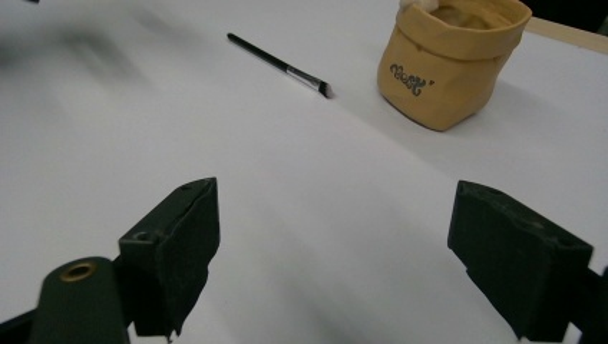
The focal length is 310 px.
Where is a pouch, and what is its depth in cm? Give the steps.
Location: (449, 60)
Edge pixels: (394, 29), (497, 75)
Size in the image = sqrt((497 - 394)^2 + (75 - 29)^2) = 113 px
True size: about 7.4 cm
Distance = focal length * true size / size in the image = 310 * 7.4 / 113 = 20.3 cm
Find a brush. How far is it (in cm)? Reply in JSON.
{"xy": [280, 65], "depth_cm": 29.1}
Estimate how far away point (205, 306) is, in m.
0.16
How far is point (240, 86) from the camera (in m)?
0.28
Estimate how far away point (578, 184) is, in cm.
19.2
